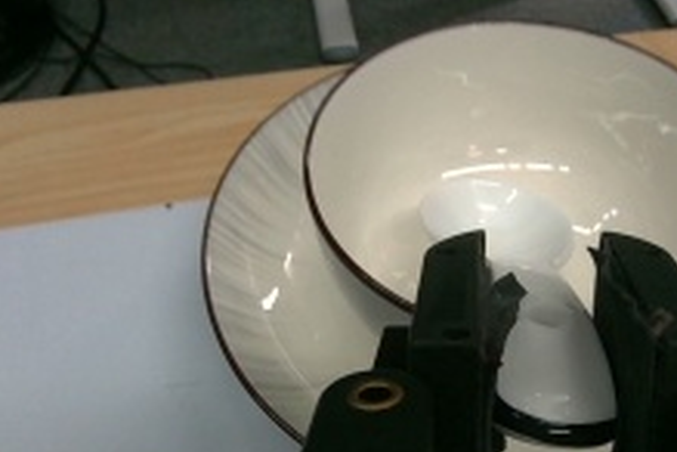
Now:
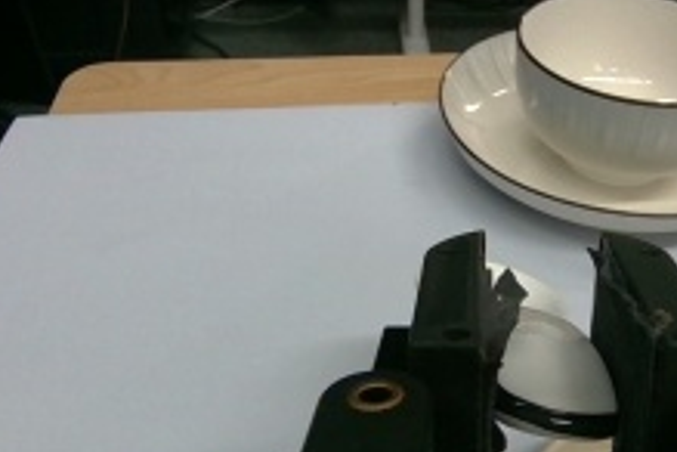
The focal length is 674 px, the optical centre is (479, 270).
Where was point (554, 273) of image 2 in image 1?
out of view
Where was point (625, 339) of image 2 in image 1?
on the gripper
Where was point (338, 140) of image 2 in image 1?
[64, 296]
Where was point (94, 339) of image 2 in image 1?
out of view
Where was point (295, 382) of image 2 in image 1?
out of view
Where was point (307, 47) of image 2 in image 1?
out of view
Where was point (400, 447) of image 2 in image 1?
on the gripper
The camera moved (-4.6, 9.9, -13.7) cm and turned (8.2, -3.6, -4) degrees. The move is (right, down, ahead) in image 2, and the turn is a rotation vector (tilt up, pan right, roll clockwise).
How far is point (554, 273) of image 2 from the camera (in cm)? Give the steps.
Match in image 1: out of view, so can't triangulate
Depth ≈ 29.7 cm
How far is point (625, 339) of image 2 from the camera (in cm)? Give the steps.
Match in image 1: it moves with the camera, so can't triangulate
Depth ≈ 8.9 cm
